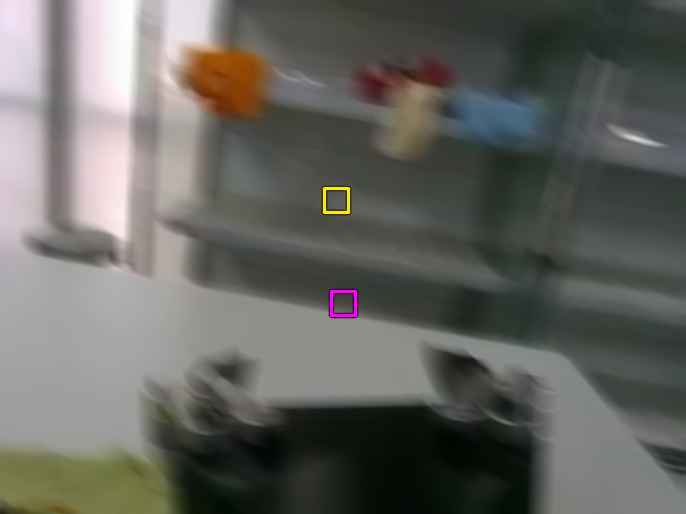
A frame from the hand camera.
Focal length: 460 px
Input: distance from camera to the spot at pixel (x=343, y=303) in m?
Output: 1.57m
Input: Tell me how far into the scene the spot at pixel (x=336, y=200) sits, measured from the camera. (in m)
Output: 1.52m
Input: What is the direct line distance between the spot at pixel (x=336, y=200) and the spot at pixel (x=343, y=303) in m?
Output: 0.35m
